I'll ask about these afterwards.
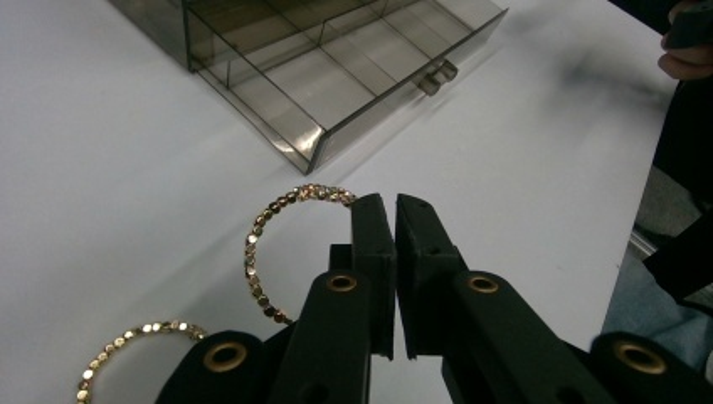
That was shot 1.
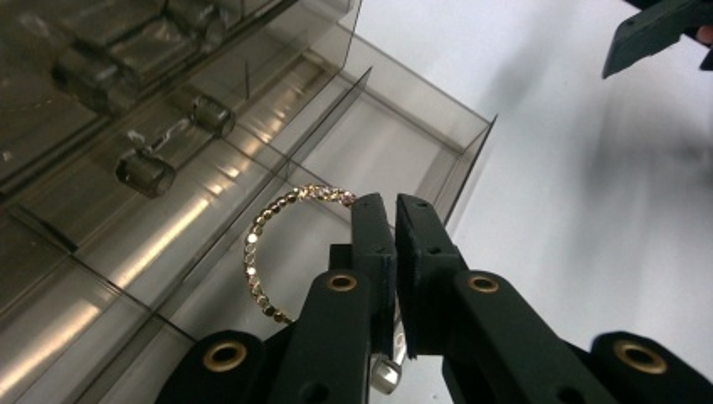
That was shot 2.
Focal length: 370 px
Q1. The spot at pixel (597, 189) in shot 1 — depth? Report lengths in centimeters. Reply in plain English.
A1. Seen from the camera, the spot at pixel (597, 189) in shot 1 lies at a depth of 25.3 centimetres.

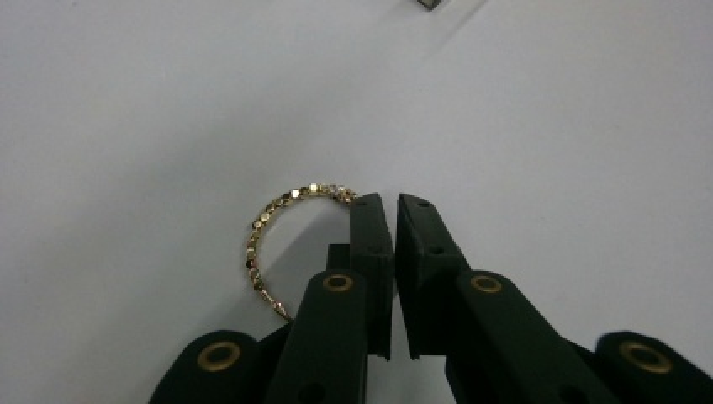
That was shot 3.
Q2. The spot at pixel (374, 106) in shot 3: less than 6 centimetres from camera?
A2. Nope

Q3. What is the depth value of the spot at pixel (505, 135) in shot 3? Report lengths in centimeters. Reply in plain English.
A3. In camera coordinates, the spot at pixel (505, 135) in shot 3 has a depth of 13.6 centimetres.

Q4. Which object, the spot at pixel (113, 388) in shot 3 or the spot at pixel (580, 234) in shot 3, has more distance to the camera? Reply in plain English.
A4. Of the two, the spot at pixel (113, 388) in shot 3 and the spot at pixel (580, 234) in shot 3, the farther is the spot at pixel (580, 234) in shot 3.

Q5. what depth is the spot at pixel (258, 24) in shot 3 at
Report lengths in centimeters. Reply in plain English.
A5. The distance from the camera to the spot at pixel (258, 24) in shot 3 is 13.7 centimetres.

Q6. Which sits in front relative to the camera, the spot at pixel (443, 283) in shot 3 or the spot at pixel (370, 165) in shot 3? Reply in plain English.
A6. The spot at pixel (443, 283) in shot 3 and the spot at pixel (370, 165) in shot 3 differ in depth, and the closer of them is the spot at pixel (443, 283) in shot 3.

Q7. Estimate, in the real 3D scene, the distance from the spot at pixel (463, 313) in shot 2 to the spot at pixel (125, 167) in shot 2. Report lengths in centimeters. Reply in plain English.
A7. The spot at pixel (463, 313) in shot 2 and the spot at pixel (125, 167) in shot 2 sit about 8.8 centimetres from each other.

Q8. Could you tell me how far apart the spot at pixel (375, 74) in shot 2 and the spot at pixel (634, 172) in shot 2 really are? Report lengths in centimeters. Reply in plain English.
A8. The vector from the spot at pixel (375, 74) in shot 2 to the spot at pixel (634, 172) in shot 2 has a length of 17.5 centimetres.

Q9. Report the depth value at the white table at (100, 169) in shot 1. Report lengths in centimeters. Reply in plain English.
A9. Relative to the camera, the white table at (100, 169) in shot 1 sits at a depth of 15.5 centimetres.

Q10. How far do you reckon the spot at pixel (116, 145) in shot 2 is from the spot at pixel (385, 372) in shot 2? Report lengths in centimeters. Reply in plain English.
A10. The real-world distance between the spot at pixel (116, 145) in shot 2 and the spot at pixel (385, 372) in shot 2 is approximately 10.4 centimetres.

